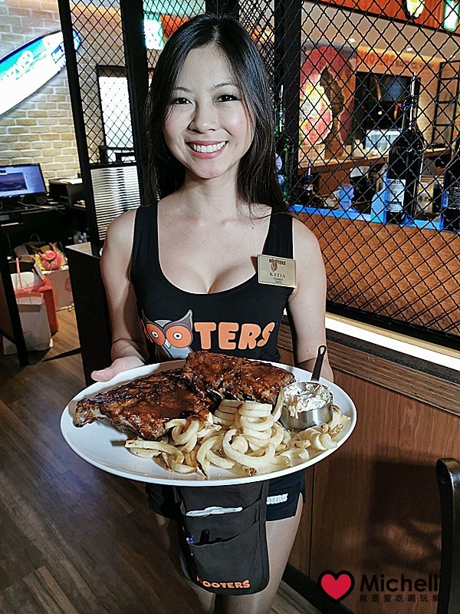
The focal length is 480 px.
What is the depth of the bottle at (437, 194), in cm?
277.0
